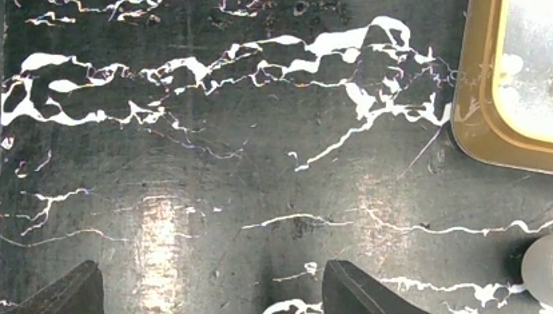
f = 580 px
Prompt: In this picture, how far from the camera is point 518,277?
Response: 27.9 cm

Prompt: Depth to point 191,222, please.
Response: 28.8 cm

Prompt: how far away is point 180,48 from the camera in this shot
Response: 30.5 cm

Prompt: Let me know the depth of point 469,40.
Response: 28.8 cm

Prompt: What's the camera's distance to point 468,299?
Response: 27.8 cm

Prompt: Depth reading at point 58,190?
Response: 29.3 cm

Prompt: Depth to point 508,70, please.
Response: 28.7 cm

